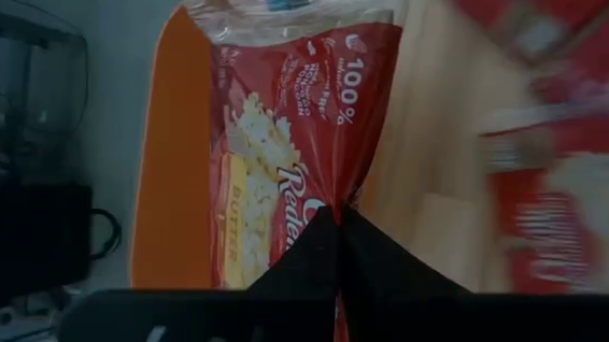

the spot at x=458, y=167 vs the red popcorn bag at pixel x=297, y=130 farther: the spot at x=458, y=167
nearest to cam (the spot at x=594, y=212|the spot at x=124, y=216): the spot at x=594, y=212
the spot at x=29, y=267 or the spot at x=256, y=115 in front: the spot at x=256, y=115
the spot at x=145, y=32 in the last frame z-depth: 1.98m
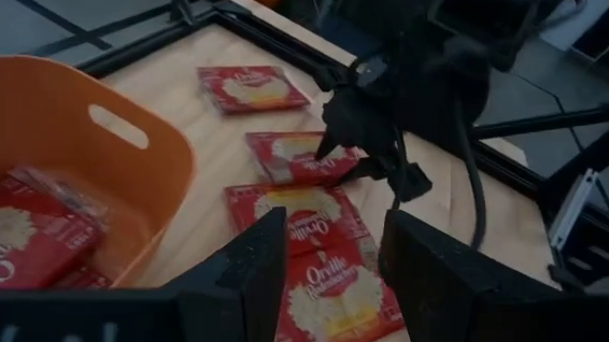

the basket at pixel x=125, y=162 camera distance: 0.31m
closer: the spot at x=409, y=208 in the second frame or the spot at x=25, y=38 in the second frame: the spot at x=409, y=208 in the second frame
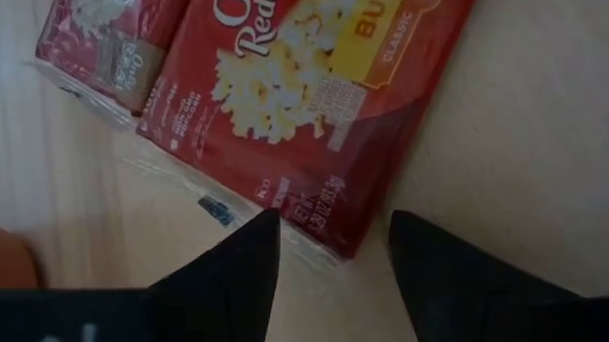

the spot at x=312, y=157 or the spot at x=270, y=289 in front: the spot at x=270, y=289
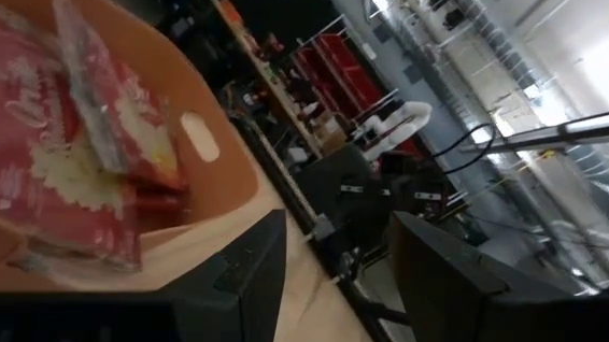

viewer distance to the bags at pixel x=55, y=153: 0.17m
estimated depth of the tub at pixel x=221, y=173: 0.35m
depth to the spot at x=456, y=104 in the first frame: 0.27m
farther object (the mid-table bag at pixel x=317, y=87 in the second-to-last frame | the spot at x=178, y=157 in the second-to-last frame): the spot at x=178, y=157 in the second-to-last frame
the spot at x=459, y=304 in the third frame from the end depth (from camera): 0.06m
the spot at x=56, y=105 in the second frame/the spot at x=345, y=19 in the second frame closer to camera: the spot at x=56, y=105 in the second frame
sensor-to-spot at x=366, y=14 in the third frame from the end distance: 2.08m
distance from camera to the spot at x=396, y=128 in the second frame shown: 0.33m
